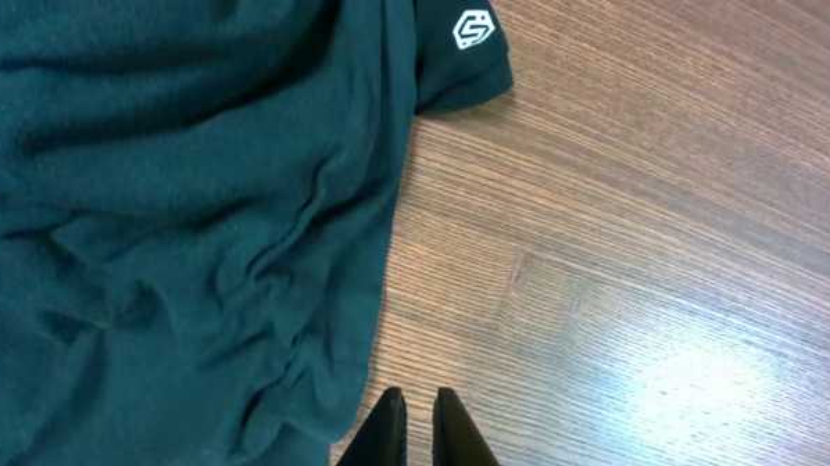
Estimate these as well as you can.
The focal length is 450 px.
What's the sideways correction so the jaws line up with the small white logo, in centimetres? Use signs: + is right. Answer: 2.2
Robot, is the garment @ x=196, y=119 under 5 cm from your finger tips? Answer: no
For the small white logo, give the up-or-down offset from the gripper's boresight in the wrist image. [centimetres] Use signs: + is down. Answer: -7.3
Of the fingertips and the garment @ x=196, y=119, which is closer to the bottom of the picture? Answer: the fingertips
